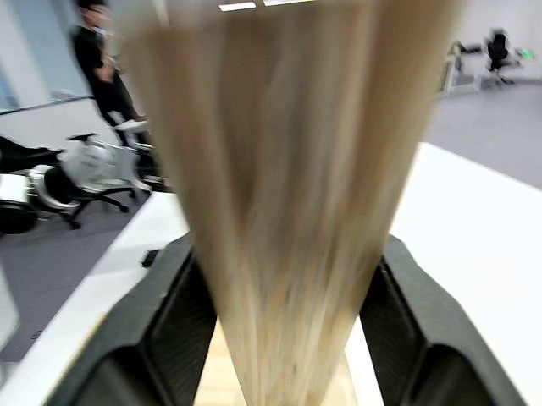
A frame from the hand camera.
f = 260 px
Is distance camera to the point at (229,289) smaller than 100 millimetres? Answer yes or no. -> Yes
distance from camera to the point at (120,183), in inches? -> The camera is 14.0 inches from the point at (120,183).
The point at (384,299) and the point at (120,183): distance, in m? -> Looks like 0.391 metres.
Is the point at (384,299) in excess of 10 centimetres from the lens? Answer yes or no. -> No
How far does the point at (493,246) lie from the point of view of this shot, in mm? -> It's roughly 320 millimetres from the lens.
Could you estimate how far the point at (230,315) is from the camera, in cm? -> Its depth is about 7.0 centimetres.
